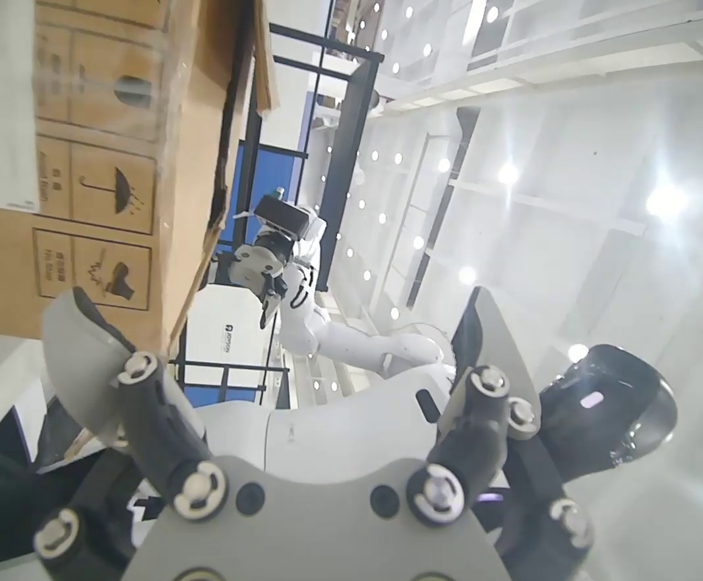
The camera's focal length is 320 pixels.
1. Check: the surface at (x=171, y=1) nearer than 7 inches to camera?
Yep.
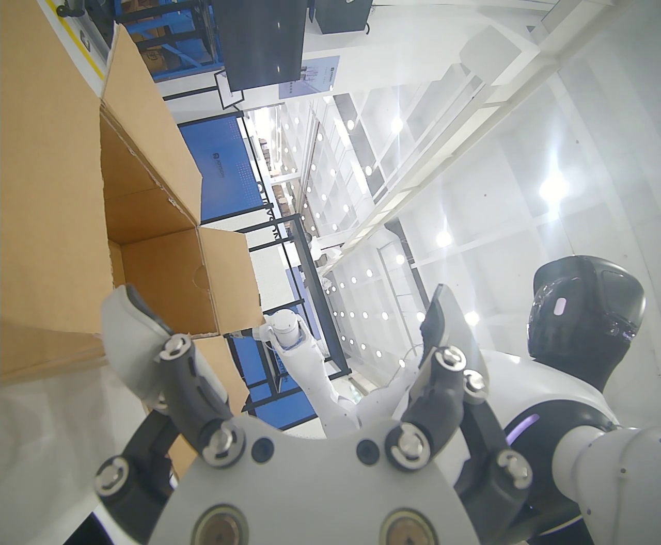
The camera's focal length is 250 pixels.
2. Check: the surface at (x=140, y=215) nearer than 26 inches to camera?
Yep.
